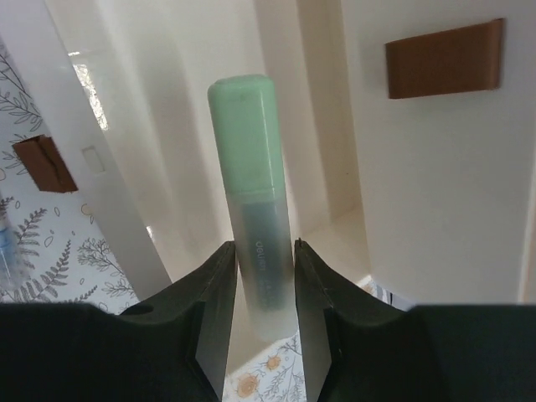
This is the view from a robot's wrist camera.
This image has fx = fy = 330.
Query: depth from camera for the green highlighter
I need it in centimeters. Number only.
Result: 10.7
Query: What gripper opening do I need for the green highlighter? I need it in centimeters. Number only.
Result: 2.1
